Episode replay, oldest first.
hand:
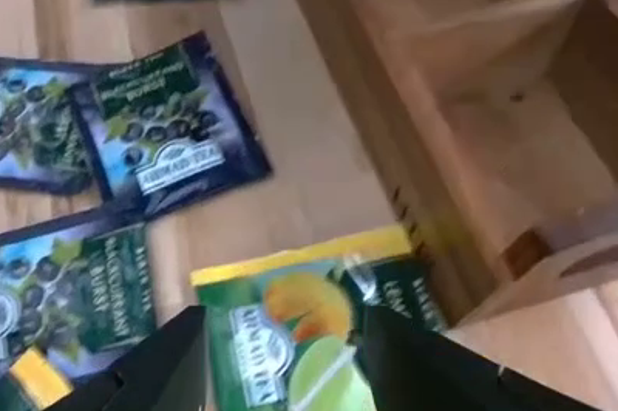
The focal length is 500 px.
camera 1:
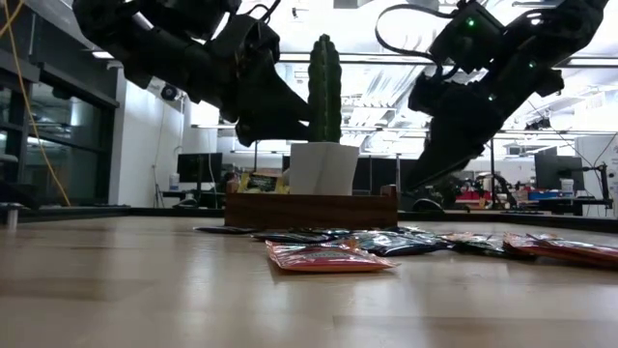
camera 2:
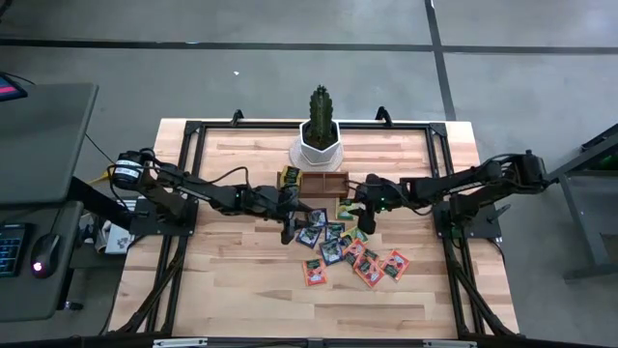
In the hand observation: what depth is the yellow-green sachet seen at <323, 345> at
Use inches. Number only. 6.4
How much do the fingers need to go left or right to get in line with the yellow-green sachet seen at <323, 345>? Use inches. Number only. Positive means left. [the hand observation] -0.6
